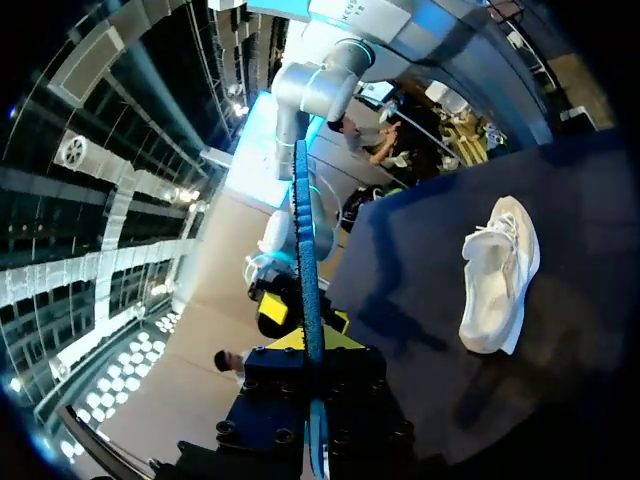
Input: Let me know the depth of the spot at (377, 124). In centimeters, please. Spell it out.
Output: two hundred thirty centimetres
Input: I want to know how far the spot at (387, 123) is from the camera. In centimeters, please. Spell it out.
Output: two hundred twenty centimetres
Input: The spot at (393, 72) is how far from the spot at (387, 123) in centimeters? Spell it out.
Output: two hundred eight centimetres
